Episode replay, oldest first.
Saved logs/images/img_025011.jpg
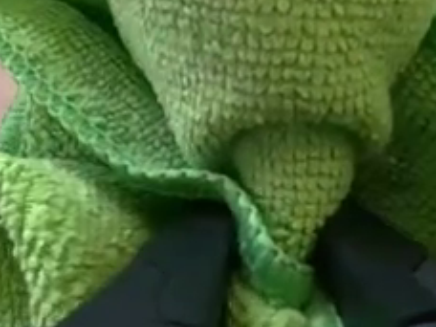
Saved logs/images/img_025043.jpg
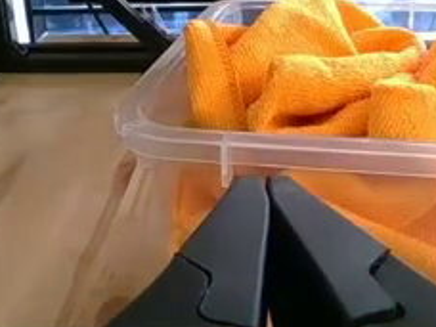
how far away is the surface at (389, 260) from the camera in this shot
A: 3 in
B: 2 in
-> A
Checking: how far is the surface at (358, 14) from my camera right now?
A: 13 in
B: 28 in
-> A
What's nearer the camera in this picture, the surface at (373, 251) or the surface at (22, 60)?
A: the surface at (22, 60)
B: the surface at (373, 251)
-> B
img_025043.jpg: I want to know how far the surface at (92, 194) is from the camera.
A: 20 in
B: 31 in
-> A
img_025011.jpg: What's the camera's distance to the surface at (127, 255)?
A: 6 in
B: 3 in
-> B
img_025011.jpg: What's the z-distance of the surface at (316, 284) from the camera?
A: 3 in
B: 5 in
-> A
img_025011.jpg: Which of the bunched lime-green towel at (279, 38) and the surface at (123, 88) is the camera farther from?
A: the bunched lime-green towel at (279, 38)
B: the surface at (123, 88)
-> B
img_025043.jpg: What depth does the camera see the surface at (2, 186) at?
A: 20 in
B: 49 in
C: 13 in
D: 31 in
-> A
